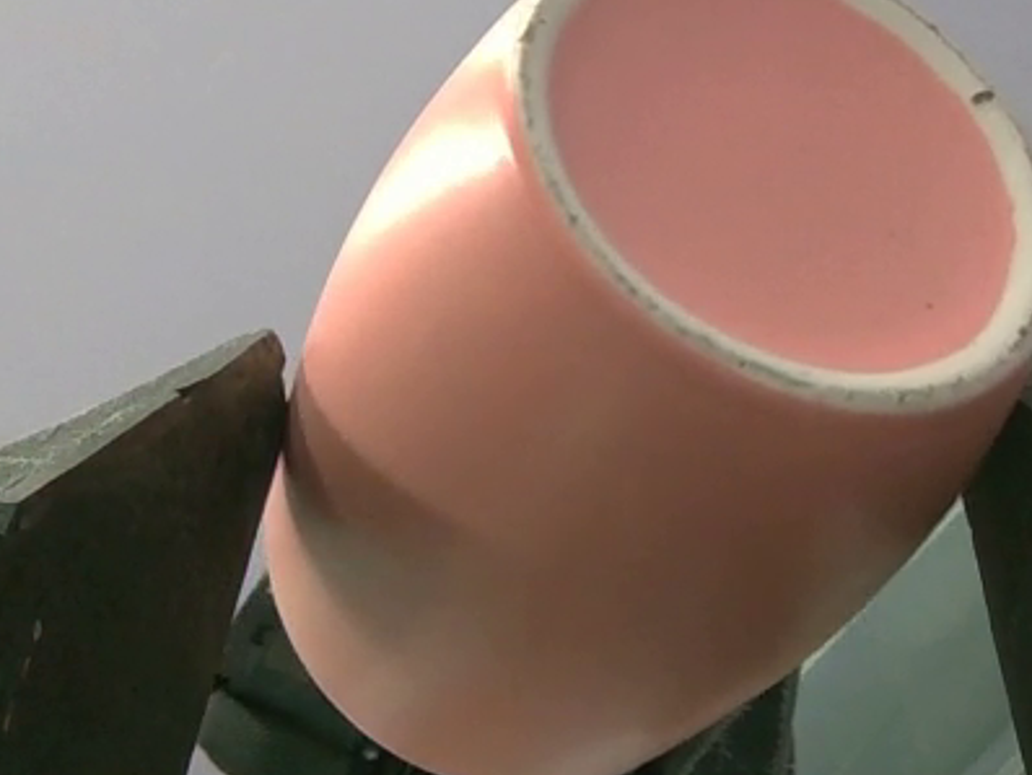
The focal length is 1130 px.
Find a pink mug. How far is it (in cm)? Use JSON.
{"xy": [680, 325], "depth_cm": 9.1}
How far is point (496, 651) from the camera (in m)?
0.118
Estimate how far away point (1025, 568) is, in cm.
11.8
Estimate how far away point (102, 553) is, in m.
0.101
